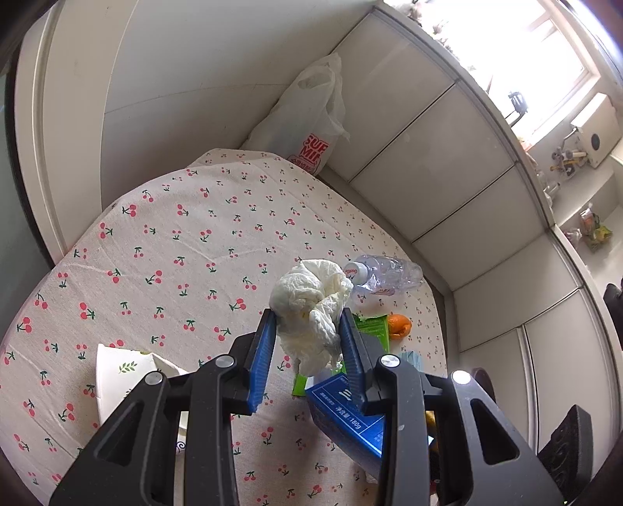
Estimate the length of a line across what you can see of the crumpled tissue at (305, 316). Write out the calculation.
True size ≈ 3.1 cm
Edge pixels: (273, 311), (338, 322)
Size in pixels = sqrt((338 - 273)^2 + (322 - 311)^2) = 66 px
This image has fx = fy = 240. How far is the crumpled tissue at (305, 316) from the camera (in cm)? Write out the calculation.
Distance = focal length * true size / size in pixels = 240 * 3.1 / 66 = 11.3 cm
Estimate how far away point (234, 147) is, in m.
0.680
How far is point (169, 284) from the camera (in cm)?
19.5
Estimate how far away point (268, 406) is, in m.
0.189
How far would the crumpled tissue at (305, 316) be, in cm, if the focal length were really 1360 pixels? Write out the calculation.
Distance = focal length * true size / size in pixels = 1360 * 3.1 / 66 = 63.9 cm
